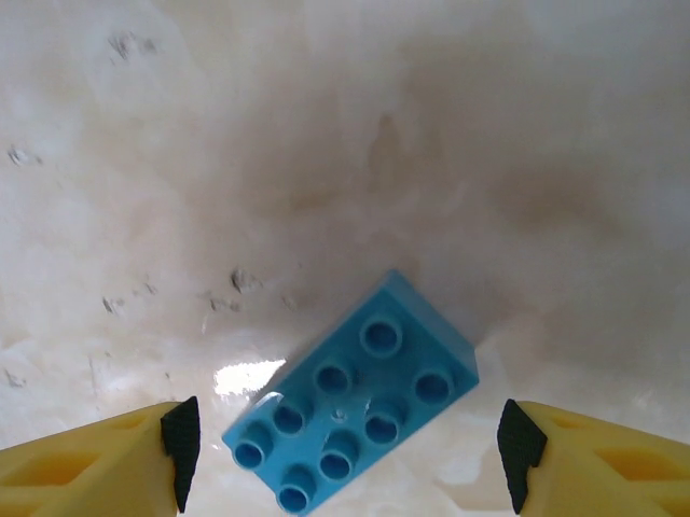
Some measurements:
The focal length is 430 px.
How far is the point at (377, 330) from where the picture was taken (inches)? Round it. Use a full sentence. The range from the camera to the point at (377, 330) is 4 inches.
Depth reading at the blue lego at (356, 393) (inches)? Round it. Use a full sentence. The blue lego at (356, 393) has a depth from the camera of 4 inches.
what is distance of the point at (625, 331) to the camera
Report lengths in inches. Round it. Use a full sentence. The estimated depth of the point at (625, 331) from the camera is 4 inches.
Depth of the point at (671, 387) from the viewer (inches)? Round it. Use a full sentence. In this image, the depth of the point at (671, 387) is roughly 4 inches.
Need the closer of the point at (265, 488) and the point at (454, 243) to the camera. Use a full sentence. Depth-wise, of the point at (265, 488) and the point at (454, 243), the nearer is the point at (454, 243).
